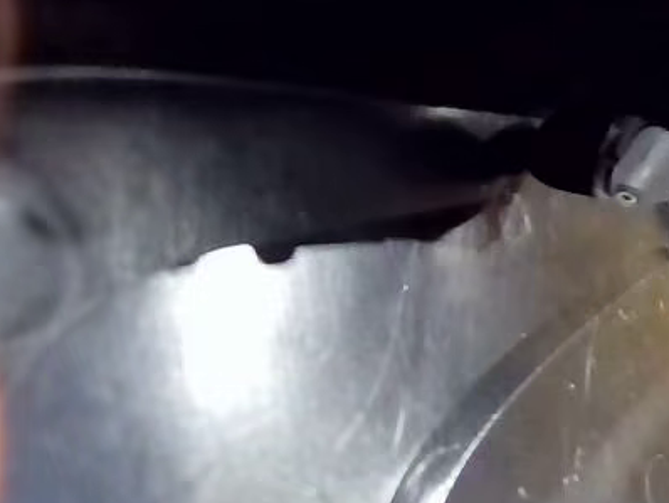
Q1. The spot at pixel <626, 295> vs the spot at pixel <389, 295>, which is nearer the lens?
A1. The spot at pixel <389, 295> is closer to the camera.

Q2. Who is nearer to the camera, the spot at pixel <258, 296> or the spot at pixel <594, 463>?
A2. Should be the spot at pixel <258, 296>.

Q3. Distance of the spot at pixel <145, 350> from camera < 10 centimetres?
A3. yes

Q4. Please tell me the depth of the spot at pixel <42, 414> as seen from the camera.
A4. It's about 7.5 centimetres away.

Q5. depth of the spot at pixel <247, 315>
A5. About 8.8 centimetres.

